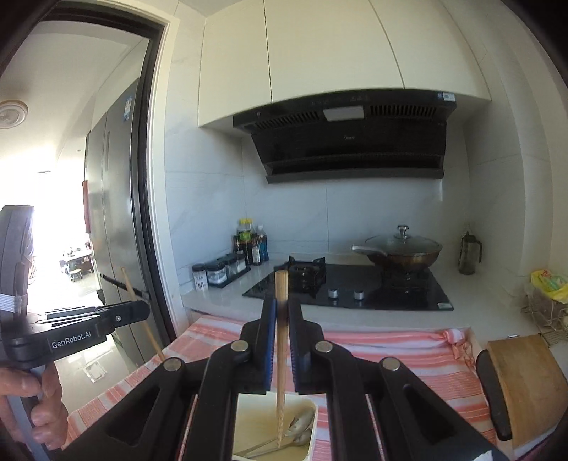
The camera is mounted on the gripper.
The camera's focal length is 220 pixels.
Which one is more in the foreground, the spot at pixel (240, 185) or the spot at pixel (450, 189)?
Answer:
the spot at pixel (450, 189)
camera to the spot at pixel (365, 367) distance pls
(in centimeters)
Answer:
about 6.8cm
hey which is further back, the spot at pixel (241, 67) or the spot at pixel (195, 111)
Answer:
the spot at pixel (195, 111)
How far back from the lens is the spot at pixel (179, 264)? (in centimeters)
Answer:
about 80.4cm
How far is the spot at pixel (375, 166) from where the picture was taken? (in centimeters)
Answer:
about 86.5cm
